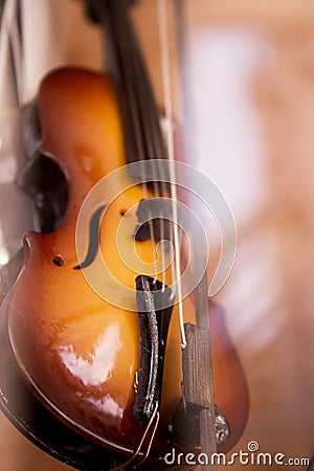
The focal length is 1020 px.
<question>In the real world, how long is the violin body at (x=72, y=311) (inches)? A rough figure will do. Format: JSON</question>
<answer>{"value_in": 3}</answer>
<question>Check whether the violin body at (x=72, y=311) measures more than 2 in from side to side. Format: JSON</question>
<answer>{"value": false}</answer>
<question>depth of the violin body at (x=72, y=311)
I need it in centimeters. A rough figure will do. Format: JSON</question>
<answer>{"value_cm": 18}</answer>
